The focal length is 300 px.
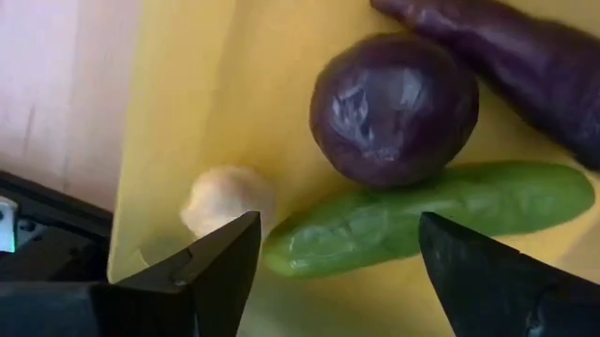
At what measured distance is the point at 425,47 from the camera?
0.105m

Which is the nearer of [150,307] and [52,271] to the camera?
[150,307]

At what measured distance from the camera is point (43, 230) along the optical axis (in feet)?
0.584

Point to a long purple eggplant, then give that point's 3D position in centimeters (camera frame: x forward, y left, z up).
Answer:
(525,65), at (10.5, -7.8, 3.7)

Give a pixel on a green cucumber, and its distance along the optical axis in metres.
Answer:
(384, 226), 0.139 metres

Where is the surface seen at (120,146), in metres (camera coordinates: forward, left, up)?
(0.186, 0.112, 0.016)

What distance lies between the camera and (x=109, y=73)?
0.166m

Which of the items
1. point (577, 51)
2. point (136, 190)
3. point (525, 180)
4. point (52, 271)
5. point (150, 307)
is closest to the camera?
point (150, 307)

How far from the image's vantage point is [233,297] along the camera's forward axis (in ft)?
0.269

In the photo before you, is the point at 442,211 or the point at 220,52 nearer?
the point at 442,211

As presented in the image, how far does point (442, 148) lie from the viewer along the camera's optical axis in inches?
4.43

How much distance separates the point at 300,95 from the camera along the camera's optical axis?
0.540 ft

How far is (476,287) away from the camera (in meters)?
0.071

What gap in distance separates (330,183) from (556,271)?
0.413 ft

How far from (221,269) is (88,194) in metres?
0.178

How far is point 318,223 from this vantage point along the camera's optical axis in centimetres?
15.0

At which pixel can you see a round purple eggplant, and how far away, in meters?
(394, 107), 0.107 meters

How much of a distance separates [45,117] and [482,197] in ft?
0.796

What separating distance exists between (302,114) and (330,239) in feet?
0.228

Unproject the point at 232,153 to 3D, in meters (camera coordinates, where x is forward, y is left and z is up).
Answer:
(0.181, 0.042, 0.011)
